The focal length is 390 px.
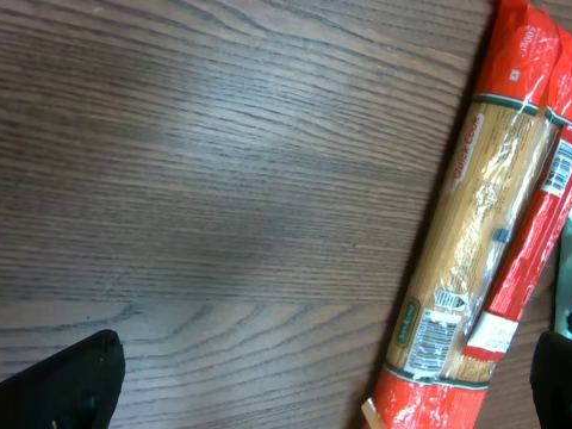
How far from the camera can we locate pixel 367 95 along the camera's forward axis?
0.220m

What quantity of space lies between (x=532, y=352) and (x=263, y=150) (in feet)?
0.952

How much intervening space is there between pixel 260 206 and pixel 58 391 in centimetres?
15.1

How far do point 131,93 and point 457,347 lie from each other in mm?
239

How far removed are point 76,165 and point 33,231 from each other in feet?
0.121

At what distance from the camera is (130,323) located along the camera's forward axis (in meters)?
0.213

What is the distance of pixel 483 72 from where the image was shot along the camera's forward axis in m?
0.227

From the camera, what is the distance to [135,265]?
8.13 inches

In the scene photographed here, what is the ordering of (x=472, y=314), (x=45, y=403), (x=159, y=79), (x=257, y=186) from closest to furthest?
(x=45, y=403)
(x=159, y=79)
(x=257, y=186)
(x=472, y=314)

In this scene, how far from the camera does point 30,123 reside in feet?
0.591

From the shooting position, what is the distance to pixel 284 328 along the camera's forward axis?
23.9cm

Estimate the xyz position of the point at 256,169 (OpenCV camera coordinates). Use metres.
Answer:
(-0.015, -0.024, 0.212)

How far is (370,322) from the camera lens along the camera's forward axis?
25.6cm

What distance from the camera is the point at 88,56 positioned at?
18.0 centimetres

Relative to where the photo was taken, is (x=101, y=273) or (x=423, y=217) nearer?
(x=101, y=273)

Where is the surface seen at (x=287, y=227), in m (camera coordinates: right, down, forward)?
(0.002, 0.007, 0.225)

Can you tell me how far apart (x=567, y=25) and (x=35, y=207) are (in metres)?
0.340

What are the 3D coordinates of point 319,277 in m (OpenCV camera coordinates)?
(0.021, 0.039, 0.238)

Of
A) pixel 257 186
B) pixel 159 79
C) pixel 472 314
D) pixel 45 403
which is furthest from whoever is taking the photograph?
pixel 472 314

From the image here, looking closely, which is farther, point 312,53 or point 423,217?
point 423,217

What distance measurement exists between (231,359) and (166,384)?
3.8 centimetres

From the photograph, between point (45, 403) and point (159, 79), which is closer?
point (45, 403)

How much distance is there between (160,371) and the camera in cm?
22.3
